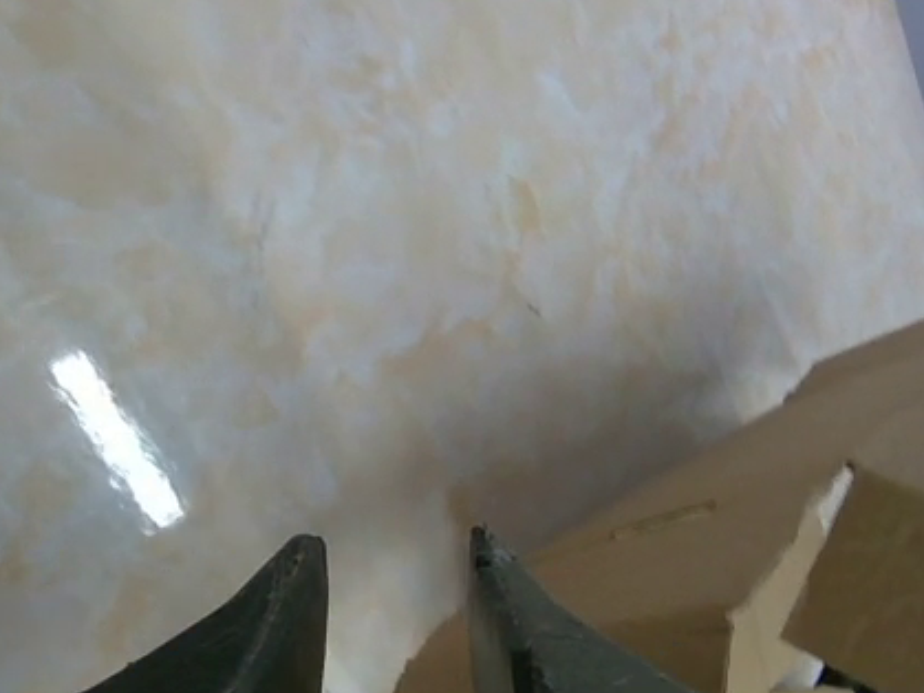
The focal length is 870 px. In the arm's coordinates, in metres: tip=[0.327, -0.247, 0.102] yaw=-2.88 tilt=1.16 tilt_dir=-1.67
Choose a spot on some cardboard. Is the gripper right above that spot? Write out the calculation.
Cardboard: at (885, 530)
Where the gripper would land: (182, 564)
Error right in the image ≈ 0.083 m
Error up in the image ≈ 0.005 m
Image right, in the arm's axes = (cos(yaw), sin(yaw)) = (cos(-2.88), sin(-2.88)) = (-0.966, -0.259)
Image up, in the arm's axes = (-sin(yaw), cos(yaw)) = (0.259, -0.966)
Move = error right * image right + error up * image up = 0.083 * (-0.966, -0.259) + 0.005 * (0.259, -0.966) = (-0.079, -0.026) m
Goal = tip + move = (0.327, -0.247) + (-0.079, -0.026) = (0.248, -0.273) m
Length of the move = sqrt((-0.079)^2 + (-0.026)^2) = 0.083 m
Lined up (within 0.02 m)? 0.083 >= 0.02, so no
